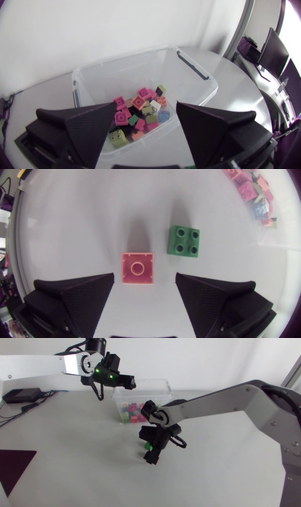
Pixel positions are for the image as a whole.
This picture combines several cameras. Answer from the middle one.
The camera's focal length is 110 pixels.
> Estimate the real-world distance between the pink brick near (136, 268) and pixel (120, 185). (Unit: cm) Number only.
11.0
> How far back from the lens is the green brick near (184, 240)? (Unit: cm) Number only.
10.6
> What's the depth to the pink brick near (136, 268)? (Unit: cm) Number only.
10.6
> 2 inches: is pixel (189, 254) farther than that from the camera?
yep
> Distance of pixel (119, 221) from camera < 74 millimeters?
nope
